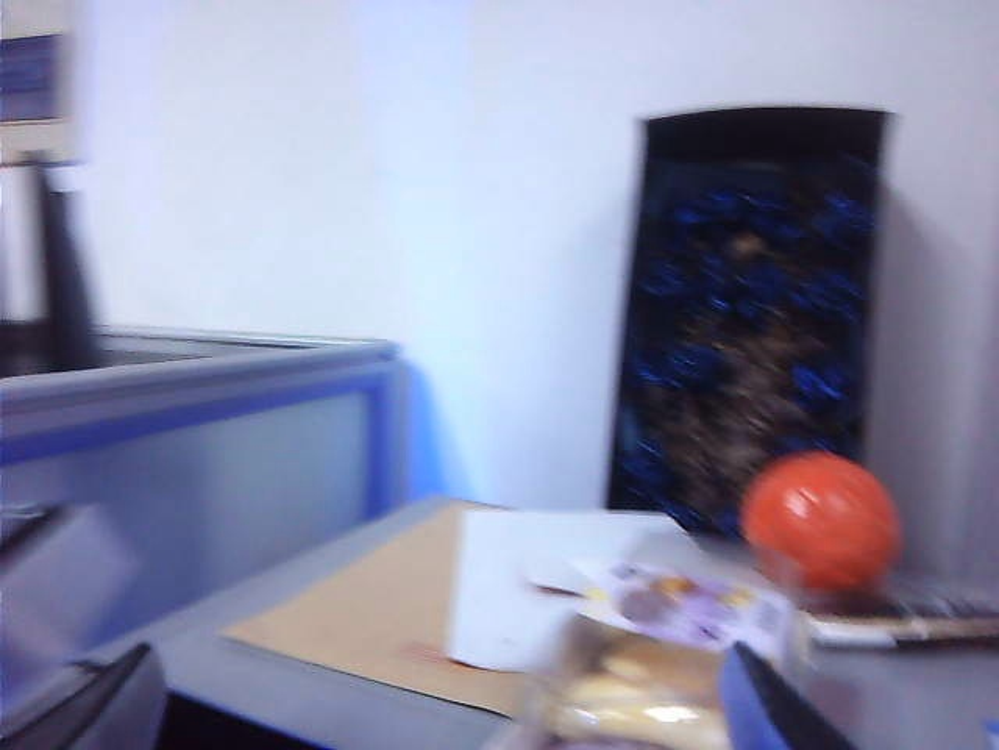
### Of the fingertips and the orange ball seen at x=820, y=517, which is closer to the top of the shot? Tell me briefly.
The orange ball seen at x=820, y=517 is nearer the top of the shot than the fingertips.

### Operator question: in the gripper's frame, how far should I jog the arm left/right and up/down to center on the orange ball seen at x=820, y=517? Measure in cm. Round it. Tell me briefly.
Move the gripper 16 cm right and 17 cm down.

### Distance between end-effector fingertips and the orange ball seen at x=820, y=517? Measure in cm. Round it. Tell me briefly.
32 cm from the fingertips.

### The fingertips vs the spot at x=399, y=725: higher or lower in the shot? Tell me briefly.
In the shot, the fingertips appear higher than the spot at x=399, y=725.

